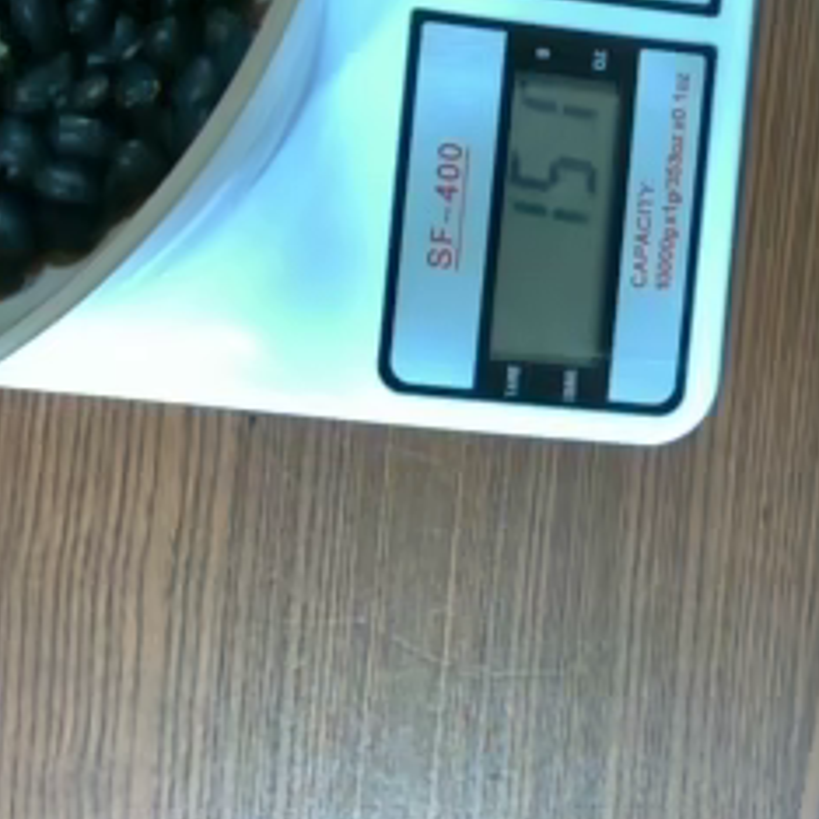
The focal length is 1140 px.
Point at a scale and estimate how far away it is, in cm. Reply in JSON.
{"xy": [456, 271], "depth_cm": 20.2}
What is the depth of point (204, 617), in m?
0.223
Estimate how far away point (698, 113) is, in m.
0.205
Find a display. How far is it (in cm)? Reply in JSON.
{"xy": [551, 271], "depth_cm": 20.4}
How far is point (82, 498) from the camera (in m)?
0.224
